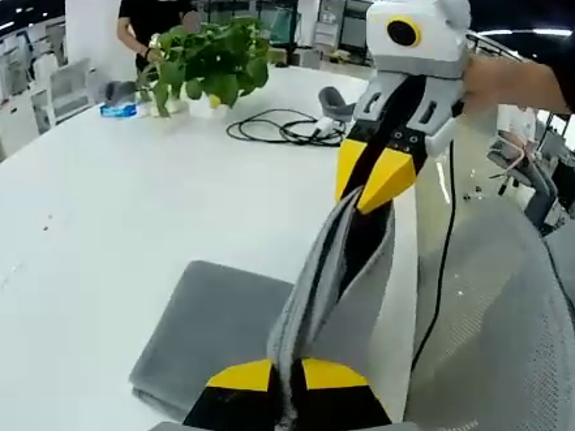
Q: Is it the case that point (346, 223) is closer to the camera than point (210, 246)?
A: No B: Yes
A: B
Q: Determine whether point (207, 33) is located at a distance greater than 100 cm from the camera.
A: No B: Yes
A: A
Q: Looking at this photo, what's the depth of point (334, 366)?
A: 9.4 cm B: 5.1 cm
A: A
